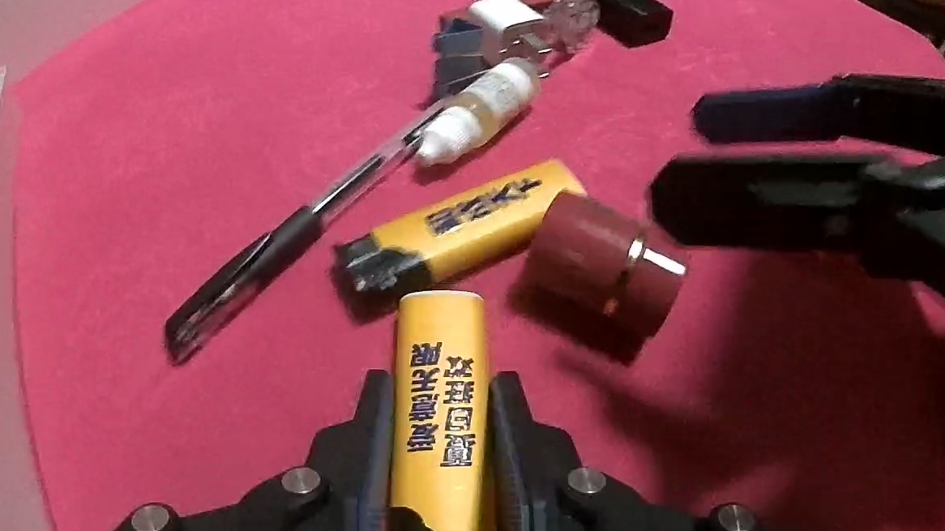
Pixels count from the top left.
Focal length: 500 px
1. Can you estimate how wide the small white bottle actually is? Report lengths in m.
0.019 m
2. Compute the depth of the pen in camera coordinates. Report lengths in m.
0.147 m
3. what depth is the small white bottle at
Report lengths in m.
0.170 m
